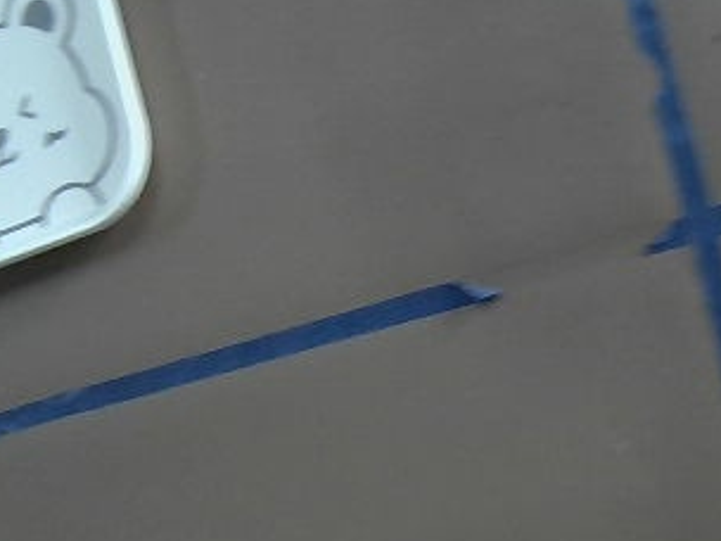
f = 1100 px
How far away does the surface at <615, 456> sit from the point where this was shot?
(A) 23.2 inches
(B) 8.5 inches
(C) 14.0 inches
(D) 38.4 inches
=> C
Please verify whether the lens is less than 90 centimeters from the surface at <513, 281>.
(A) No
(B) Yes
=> B
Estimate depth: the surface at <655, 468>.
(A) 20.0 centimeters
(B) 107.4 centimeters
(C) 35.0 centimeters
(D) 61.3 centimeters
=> C
